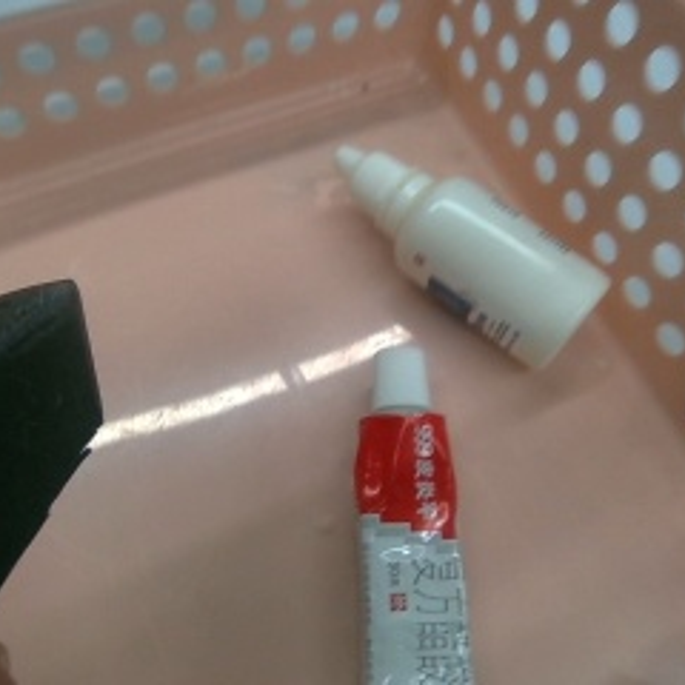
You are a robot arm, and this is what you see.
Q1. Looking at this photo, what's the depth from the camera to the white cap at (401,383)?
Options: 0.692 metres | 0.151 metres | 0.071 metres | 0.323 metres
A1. 0.151 metres

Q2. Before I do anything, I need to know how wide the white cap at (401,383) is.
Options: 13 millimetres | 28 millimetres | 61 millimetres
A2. 13 millimetres

